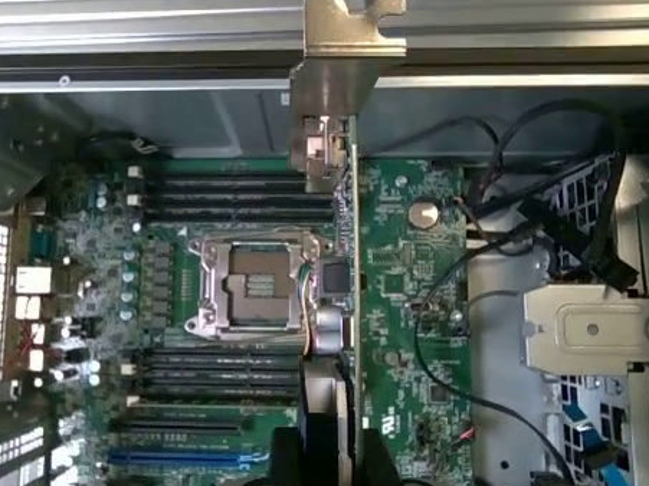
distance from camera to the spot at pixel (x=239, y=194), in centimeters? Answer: 40.1 cm
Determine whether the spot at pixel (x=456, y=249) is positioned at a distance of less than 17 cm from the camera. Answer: No
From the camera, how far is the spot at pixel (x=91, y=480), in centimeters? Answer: 37.5 cm
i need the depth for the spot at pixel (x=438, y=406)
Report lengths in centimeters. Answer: 38.6 cm
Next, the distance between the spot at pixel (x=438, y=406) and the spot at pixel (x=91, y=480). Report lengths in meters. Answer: 0.241 m
